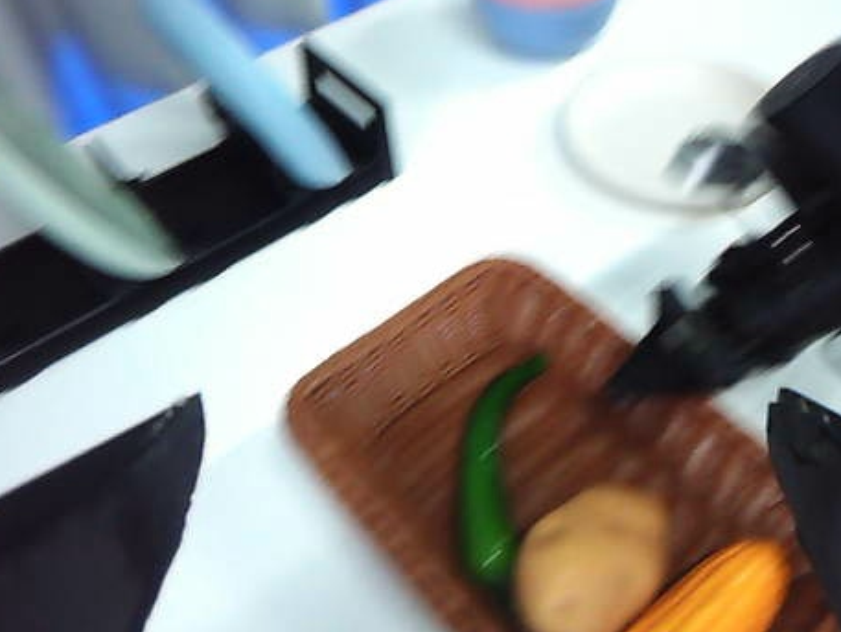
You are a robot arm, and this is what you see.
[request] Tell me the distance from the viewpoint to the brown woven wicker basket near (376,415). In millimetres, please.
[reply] 533 mm, roughly.
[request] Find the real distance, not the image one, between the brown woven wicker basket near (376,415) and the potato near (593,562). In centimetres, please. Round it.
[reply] Around 18 cm.
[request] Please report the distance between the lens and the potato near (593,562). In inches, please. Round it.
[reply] It's 16 in away.
